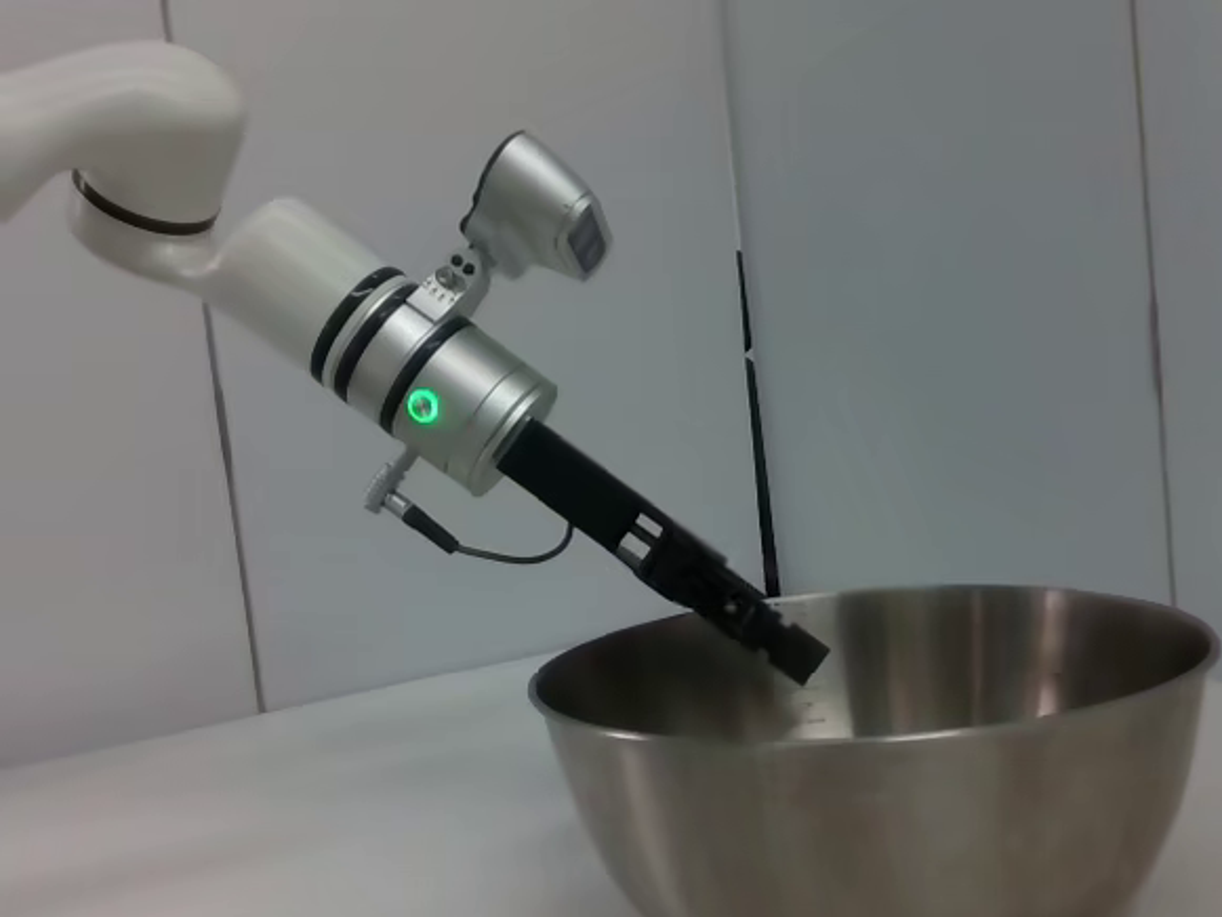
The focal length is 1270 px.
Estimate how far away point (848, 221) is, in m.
0.881
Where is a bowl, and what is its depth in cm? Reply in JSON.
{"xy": [941, 814], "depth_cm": 33.0}
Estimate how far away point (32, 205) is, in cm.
74.5
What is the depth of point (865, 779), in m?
0.328
